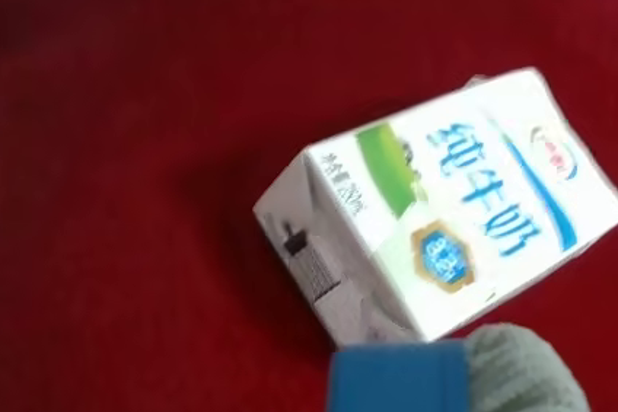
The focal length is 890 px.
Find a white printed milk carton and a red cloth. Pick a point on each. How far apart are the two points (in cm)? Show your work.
White printed milk carton: pixel (410, 222), depth ≈ 25.0 cm
Red cloth: pixel (134, 355), depth ≈ 23.9 cm
Gap across the image ≈ 8.2 cm
Depth gap = 25.0 - 23.9 = 1.1 cm
Straight-line distance = sqrt(gap across the image^2 + depth gap^2) = sqrt(8.2^2 + 1.1^2) = 8.3 cm
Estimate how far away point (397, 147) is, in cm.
25.8
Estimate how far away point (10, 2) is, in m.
0.26
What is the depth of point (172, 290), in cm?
25.1
